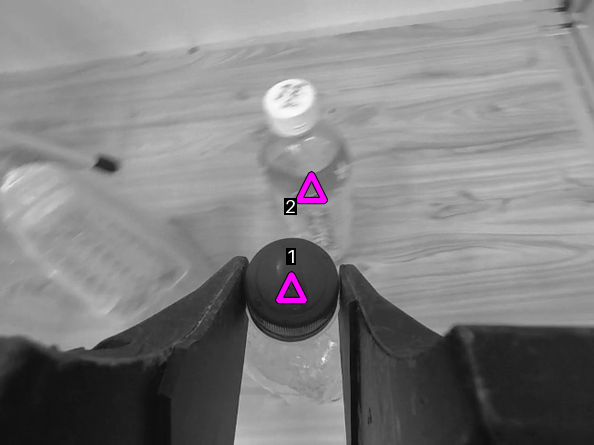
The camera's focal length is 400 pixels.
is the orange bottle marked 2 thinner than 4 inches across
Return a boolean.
True
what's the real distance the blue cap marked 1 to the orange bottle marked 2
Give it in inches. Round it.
6 inches.
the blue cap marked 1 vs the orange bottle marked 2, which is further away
The orange bottle.
